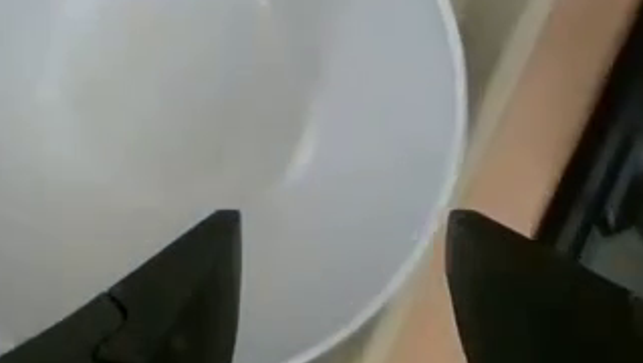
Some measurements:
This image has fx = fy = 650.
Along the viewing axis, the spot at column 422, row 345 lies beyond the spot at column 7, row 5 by 12.0 centimetres.
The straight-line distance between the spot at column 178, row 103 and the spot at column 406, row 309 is 13.4 centimetres.
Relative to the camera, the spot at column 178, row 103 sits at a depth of 20.3 centimetres.
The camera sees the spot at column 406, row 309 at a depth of 27.8 centimetres.
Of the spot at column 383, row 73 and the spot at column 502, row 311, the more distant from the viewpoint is the spot at column 383, row 73.
